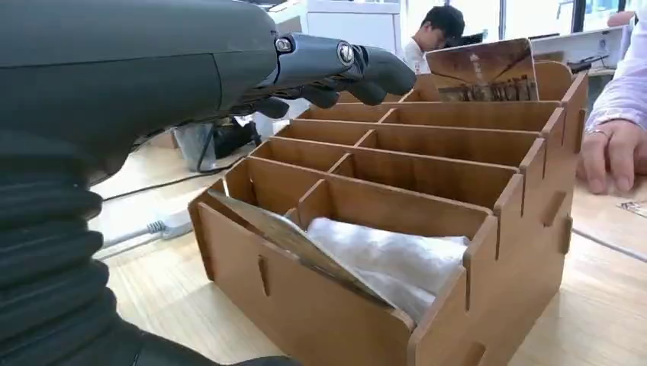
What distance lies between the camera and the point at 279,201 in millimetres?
243

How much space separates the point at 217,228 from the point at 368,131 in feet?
0.385

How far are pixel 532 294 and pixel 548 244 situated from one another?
2.8cm

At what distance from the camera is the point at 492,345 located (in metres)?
0.143

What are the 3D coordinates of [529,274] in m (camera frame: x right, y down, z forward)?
(0.101, 0.044, 0.160)

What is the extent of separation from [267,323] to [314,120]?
149 mm

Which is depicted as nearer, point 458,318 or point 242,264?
point 458,318

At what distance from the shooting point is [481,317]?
0.128 metres

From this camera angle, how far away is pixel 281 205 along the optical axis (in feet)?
0.795

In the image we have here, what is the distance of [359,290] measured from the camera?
11.8 centimetres

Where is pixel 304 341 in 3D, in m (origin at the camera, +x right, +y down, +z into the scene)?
(-0.009, 0.076, 0.162)

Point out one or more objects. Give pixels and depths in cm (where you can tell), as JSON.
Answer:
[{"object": "brown card", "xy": [283, 232]}, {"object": "box", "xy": [320, 313], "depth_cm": 14.1}]

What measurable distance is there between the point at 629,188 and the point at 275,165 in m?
0.356

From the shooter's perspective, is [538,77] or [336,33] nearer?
[538,77]

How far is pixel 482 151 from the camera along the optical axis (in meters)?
0.167

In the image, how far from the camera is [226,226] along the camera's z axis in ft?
0.654

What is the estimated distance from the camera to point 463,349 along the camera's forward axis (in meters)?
0.122

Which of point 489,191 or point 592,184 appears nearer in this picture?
point 489,191
